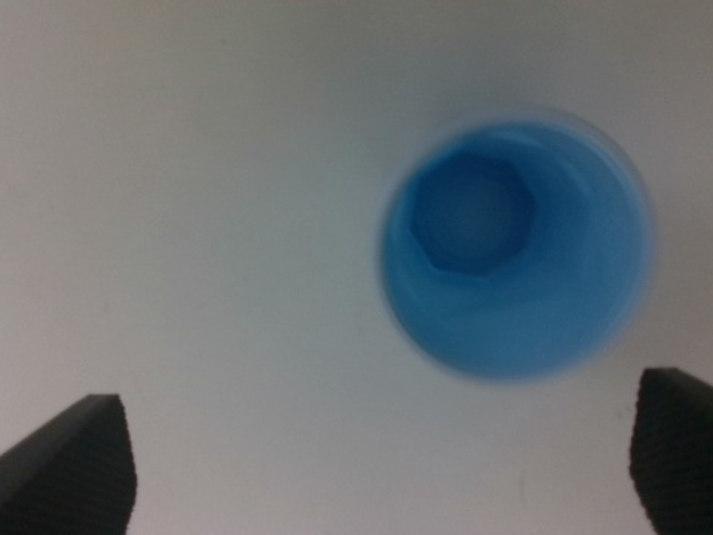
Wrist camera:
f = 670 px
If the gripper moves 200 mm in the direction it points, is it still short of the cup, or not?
No.
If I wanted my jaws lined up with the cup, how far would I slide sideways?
55 mm right.
